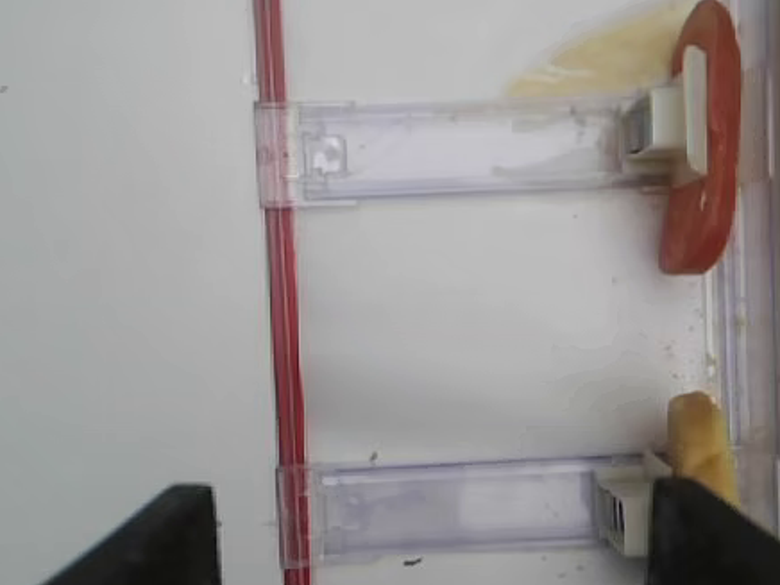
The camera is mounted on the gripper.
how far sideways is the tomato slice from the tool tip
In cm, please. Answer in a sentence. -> Measured left/right from the fingertips, the tomato slice sits 9.0 centimetres to the right.
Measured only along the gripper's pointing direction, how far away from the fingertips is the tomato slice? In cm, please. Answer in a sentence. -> Measured along the approach axis, the fingertips are short of the tomato slice by 17.8 centimetres.
